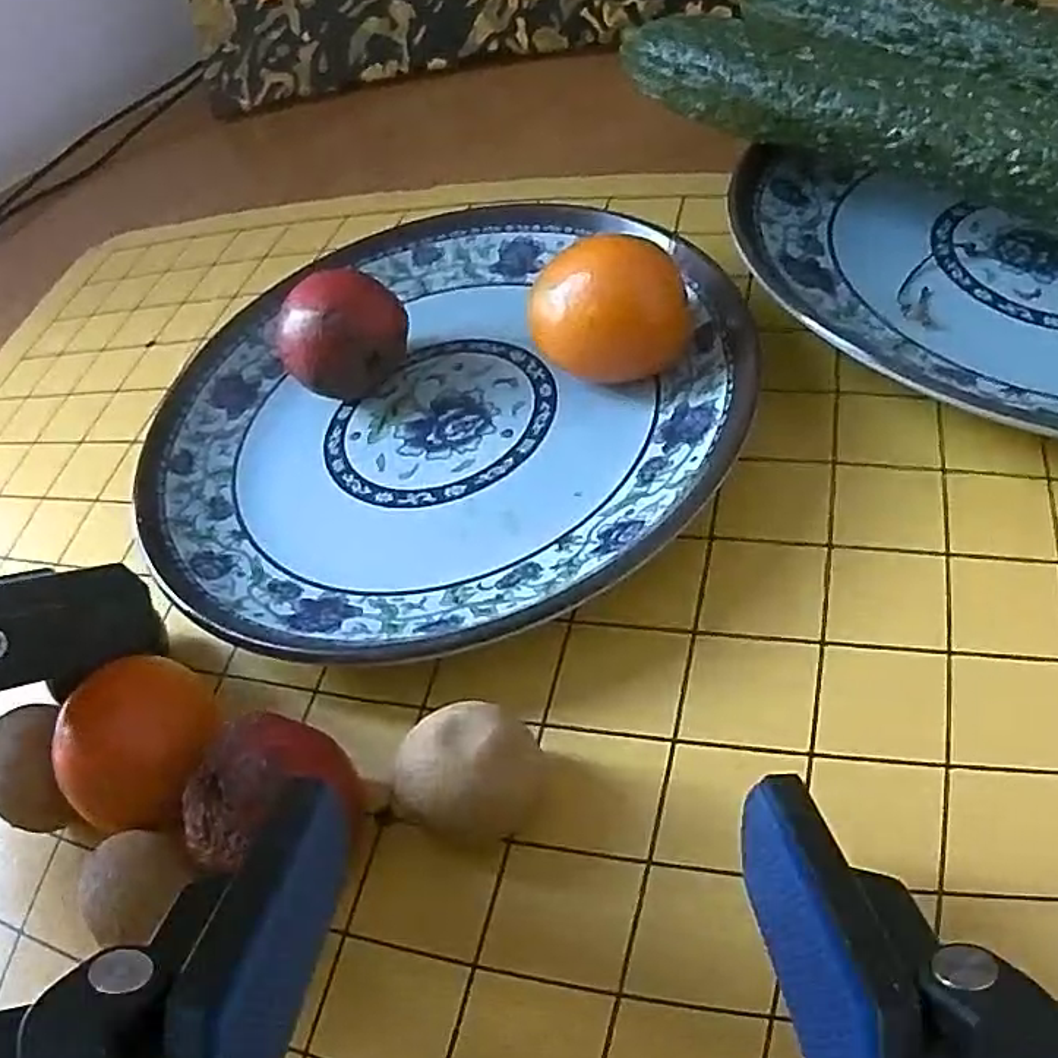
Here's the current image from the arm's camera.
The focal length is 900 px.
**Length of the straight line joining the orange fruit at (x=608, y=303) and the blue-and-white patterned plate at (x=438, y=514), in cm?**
5.8

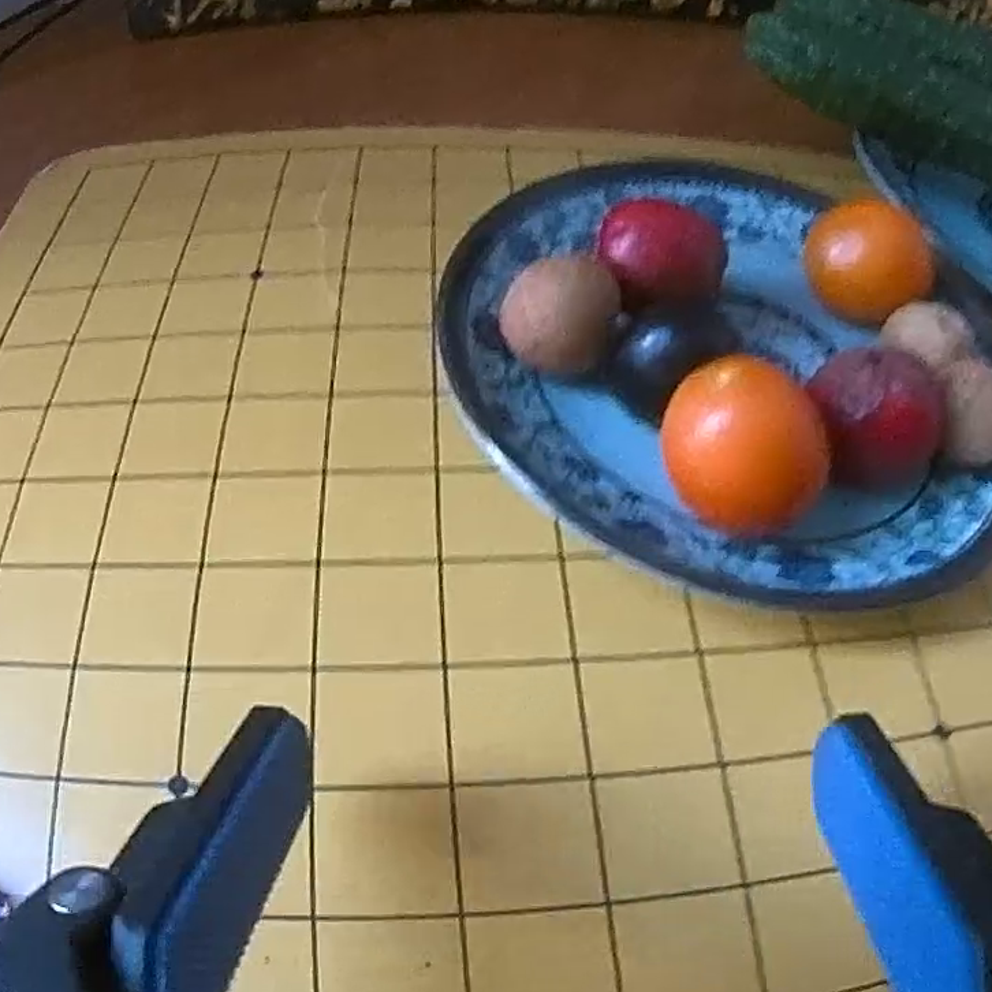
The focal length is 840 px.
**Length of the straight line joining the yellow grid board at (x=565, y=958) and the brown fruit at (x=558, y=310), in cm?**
12.4

